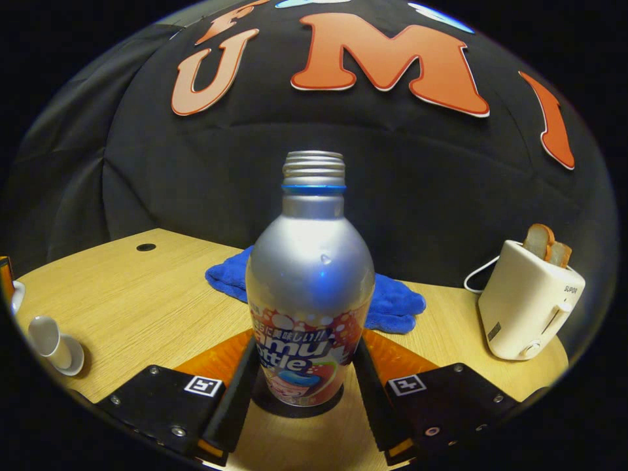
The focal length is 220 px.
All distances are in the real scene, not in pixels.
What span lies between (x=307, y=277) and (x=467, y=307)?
0.39 metres

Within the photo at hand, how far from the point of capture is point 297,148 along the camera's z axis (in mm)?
346

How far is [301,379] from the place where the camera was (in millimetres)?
90

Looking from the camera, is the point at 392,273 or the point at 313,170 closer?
the point at 313,170

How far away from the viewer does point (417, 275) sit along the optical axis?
387 millimetres

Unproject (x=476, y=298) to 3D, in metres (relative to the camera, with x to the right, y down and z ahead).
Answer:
(0.345, 0.146, 0.325)

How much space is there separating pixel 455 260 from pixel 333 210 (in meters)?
0.40

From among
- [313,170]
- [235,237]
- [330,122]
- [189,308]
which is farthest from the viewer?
[235,237]

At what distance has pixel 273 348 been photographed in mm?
87

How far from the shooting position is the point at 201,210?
45.1 cm

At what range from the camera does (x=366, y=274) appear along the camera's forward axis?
8.7 cm

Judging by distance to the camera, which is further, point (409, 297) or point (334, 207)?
point (409, 297)

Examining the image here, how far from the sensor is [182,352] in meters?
0.15

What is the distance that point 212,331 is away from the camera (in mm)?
195

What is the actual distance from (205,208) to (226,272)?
9.62 inches

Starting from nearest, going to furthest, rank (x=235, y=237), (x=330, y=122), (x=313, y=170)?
(x=313, y=170) → (x=330, y=122) → (x=235, y=237)

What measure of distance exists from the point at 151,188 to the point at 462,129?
737 mm

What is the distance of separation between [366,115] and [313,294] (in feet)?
1.13

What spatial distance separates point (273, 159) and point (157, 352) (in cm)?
38.9

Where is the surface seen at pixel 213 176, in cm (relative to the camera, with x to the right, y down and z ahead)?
(-22.2, -15.0, 41.4)

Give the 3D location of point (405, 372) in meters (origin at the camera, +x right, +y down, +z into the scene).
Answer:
(0.047, 0.076, 0.075)

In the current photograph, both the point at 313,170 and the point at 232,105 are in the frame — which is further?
the point at 232,105

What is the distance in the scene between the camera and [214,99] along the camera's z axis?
329 mm
